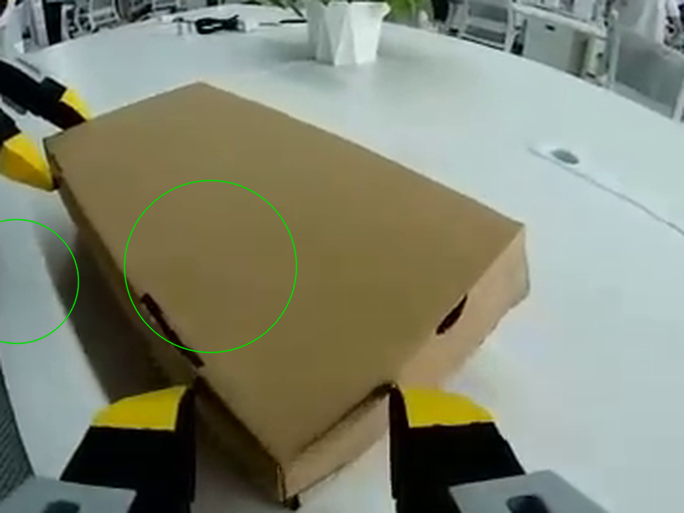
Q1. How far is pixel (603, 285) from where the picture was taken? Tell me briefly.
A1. Roughly 28.8 cm from the viewpoint.

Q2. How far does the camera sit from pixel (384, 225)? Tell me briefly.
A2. 17.1 cm.

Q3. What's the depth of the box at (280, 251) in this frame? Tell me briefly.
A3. Roughly 15.7 cm.

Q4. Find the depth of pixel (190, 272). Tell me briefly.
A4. Approximately 14.6 cm.

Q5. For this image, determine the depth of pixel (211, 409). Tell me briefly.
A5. About 12.0 cm.

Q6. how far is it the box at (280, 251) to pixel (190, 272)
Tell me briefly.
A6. Somewhere around 3.6 cm.

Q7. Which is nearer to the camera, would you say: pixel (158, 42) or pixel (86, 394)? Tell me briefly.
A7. pixel (86, 394)

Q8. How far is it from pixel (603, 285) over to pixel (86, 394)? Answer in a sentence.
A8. The distance is about 38.5 cm.

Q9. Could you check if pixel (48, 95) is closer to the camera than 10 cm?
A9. no

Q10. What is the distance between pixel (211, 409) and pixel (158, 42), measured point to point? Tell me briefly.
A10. approx 110.4 cm

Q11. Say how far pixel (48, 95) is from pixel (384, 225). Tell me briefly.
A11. Estimated: 28.0 cm.

